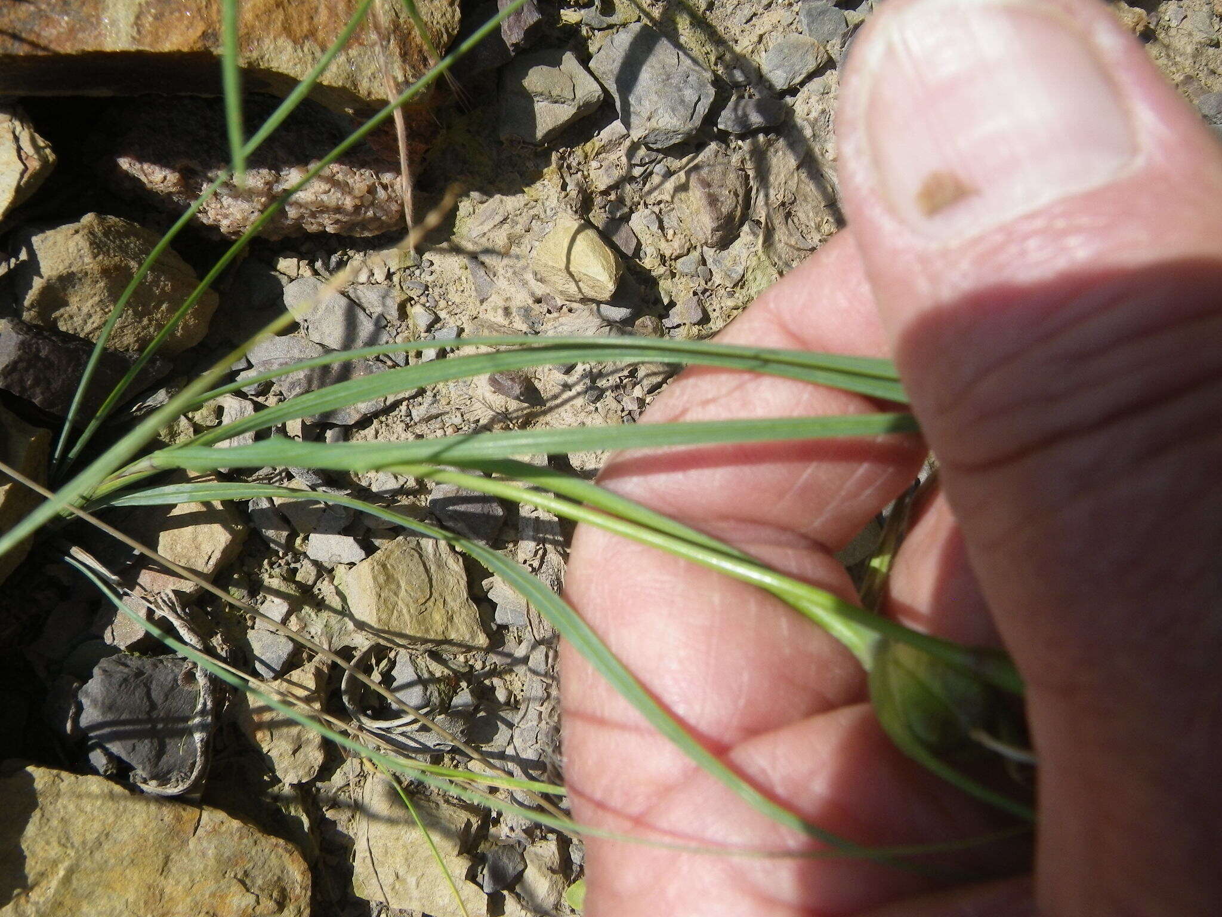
Query: Depth of the brown rock near (280, 164) from the viewer? Answer in a sentence.
Result: It's about 95 millimetres away.
Query: Based on this photo, what's the distance between the spot at (47, 570) and the brown rock near (280, 164)? Answer in a sentence.
Result: I'd say 39 millimetres.
Query: closer one? the tan rock near (98, 282) / the green grass-like leaf near (521, 445)
Tell me briefly.
Result: The green grass-like leaf, I think.
